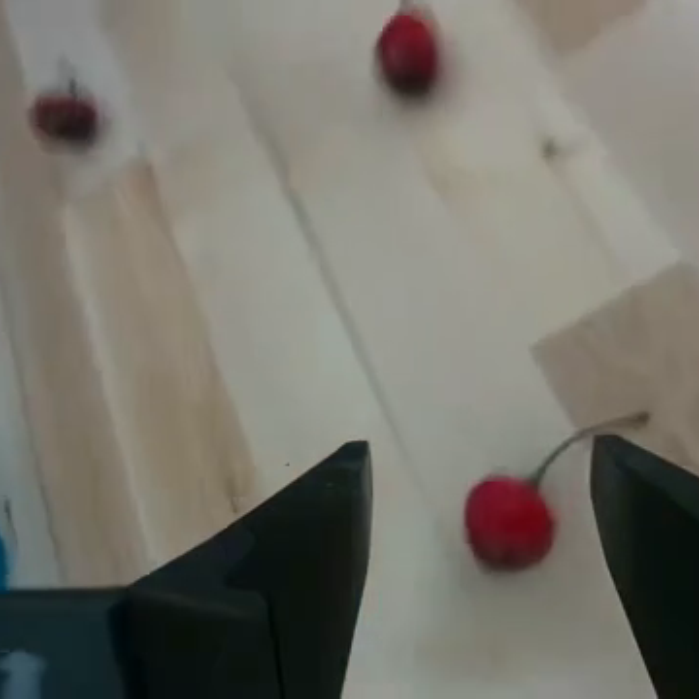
A grasp on the red cherry at x=511, y=523 requires a jaw opening of about 20 millimetres.
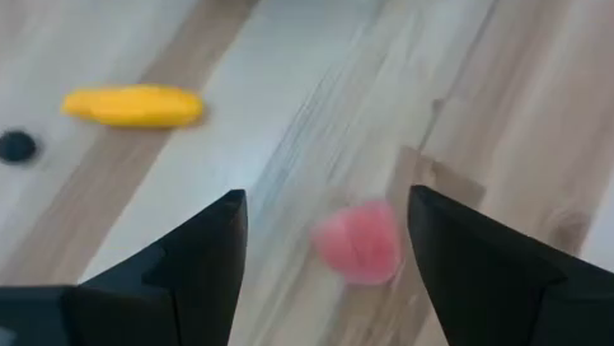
A grasp on the pink ball requires a jaw opening of about 33 millimetres.
